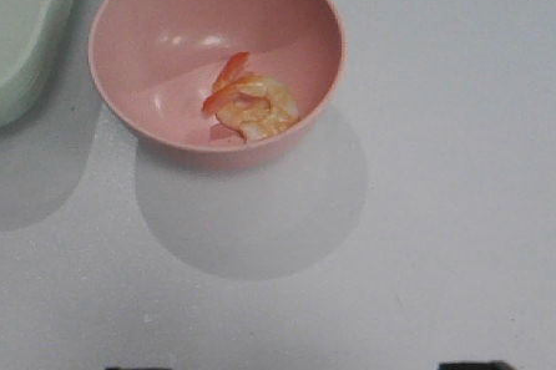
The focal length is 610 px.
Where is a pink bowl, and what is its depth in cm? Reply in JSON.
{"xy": [166, 30], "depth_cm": 35.8}
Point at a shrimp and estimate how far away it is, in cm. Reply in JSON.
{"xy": [254, 105], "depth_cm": 35.3}
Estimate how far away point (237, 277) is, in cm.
33.6
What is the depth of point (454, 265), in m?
0.343
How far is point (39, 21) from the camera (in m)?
0.323
